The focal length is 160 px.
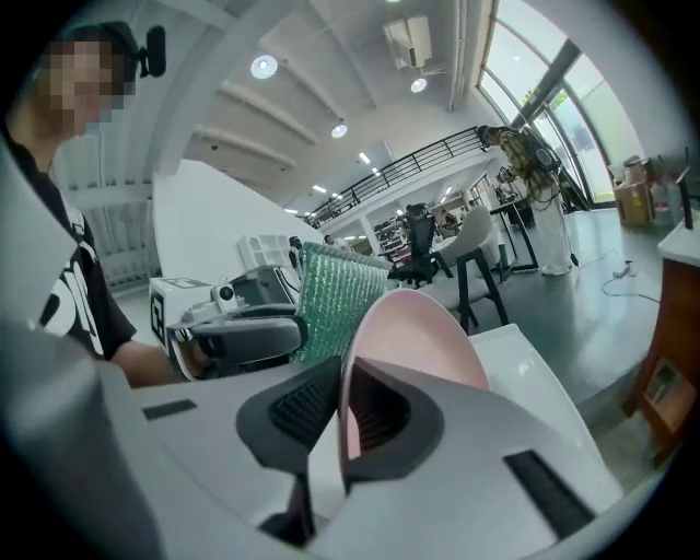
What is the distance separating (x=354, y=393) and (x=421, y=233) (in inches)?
68.49

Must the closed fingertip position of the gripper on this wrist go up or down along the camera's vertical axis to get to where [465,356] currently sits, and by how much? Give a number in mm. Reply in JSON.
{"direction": "down", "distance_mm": 40}

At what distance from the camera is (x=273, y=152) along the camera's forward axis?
455.3 cm

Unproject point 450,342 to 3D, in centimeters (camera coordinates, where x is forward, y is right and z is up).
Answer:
(15.9, 11.3, -7.5)

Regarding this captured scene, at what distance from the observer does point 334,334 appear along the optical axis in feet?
0.415

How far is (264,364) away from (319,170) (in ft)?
22.333

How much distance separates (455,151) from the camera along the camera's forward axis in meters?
3.949

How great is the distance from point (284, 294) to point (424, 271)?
4.543ft

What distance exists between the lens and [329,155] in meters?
5.116

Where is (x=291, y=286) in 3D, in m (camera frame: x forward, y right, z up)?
(1.548, -0.554, -0.105)

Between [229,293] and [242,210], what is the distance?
3167 mm

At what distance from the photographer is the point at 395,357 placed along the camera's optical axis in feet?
0.457

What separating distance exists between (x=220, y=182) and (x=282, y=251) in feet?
5.647

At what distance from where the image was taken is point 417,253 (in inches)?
65.28

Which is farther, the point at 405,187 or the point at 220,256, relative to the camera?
the point at 405,187

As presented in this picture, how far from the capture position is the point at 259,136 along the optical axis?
3.808 meters

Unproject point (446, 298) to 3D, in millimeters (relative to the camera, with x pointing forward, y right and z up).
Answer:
(715, 468, -109)

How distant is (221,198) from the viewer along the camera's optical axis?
85.98 inches

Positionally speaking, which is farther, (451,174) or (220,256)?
(451,174)

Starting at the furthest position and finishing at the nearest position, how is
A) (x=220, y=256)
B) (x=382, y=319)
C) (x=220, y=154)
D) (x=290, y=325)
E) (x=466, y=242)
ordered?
(x=220, y=154) → (x=220, y=256) → (x=466, y=242) → (x=382, y=319) → (x=290, y=325)

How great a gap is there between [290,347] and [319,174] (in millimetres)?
6854

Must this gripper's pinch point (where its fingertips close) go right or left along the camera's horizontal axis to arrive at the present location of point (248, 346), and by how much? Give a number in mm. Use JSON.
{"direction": "left", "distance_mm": 67}

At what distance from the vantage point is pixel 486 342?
0.977 ft

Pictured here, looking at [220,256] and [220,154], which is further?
[220,154]

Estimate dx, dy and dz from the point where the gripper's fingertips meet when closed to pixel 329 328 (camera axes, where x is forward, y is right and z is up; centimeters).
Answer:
(1.8, -0.8, 1.1)

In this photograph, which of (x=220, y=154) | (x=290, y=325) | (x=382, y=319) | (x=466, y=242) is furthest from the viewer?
(x=220, y=154)

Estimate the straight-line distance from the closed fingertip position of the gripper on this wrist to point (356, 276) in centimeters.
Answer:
5.9
